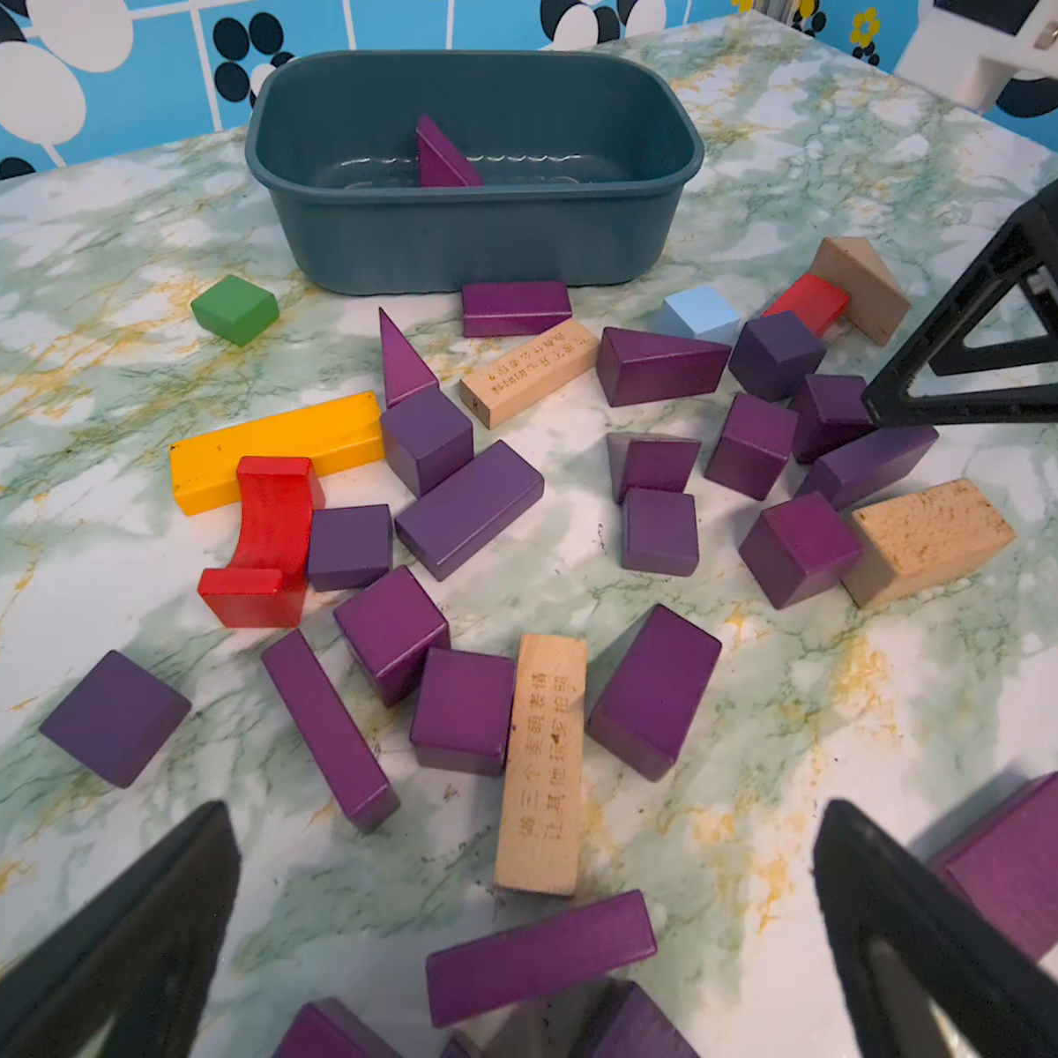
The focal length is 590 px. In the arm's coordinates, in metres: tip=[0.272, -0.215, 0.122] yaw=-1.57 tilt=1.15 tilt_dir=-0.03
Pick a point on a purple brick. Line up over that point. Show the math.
Purple brick: pixel (540, 954)
Spot straight below the gripper: (495, 914)
Gap right in the image ≈ 0.011 m
Gap up in the image ≈ -0.011 m
Image right, in the arm's axes = (cos(yaw), sin(yaw)) = (cos(-1.57), sin(-1.57)) = (0.001, -1.000)
Image up, in the arm's axes = (-sin(yaw), cos(yaw)) = (1.000, 0.001)
Move = gap right × image right + gap up × image up = 0.011 × (0.001, -1.000) + (-0.011) × (1.000, 0.001) = (-0.011, -0.011) m
Goal = tip + move = (0.272, -0.215) + (-0.011, -0.011) = (0.261, -0.226) m
Length of the move = √((-0.011)² + (-0.011)²) = 0.016 m
Lined up before moving (within 0.02 m)? 0.016 < 0.02, so yes
